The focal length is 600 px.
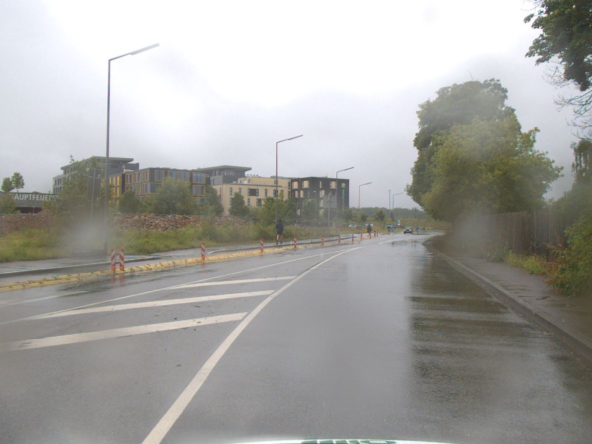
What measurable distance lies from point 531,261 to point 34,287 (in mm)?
14059

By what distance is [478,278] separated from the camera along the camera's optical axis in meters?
17.4

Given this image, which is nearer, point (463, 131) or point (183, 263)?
point (183, 263)

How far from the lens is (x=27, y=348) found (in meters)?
7.01

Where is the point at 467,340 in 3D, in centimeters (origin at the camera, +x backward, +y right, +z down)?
(-794, 230, 151)

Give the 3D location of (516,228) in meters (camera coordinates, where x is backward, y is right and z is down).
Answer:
(-24.46, 9.14, 0.24)

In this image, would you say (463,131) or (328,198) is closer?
(463,131)

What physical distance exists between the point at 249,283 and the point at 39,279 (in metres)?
5.54

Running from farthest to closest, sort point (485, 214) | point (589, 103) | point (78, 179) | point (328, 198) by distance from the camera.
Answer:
point (328, 198)
point (78, 179)
point (485, 214)
point (589, 103)

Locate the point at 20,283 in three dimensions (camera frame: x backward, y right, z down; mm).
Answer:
(-15092, -6830, 1468)

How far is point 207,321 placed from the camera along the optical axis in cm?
909

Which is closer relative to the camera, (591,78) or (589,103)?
(589,103)

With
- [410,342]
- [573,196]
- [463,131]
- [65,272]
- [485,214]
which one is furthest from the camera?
[463,131]

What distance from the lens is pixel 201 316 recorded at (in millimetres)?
9835

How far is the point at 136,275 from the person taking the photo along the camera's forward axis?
1882 centimetres

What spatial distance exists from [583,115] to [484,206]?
40.1ft

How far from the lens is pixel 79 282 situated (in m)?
16.1

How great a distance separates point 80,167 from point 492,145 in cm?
2646

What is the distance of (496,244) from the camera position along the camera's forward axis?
83.8 feet

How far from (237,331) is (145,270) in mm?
11929

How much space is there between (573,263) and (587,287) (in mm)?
570

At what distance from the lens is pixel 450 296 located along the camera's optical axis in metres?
13.2

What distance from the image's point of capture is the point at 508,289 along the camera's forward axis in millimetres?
13700
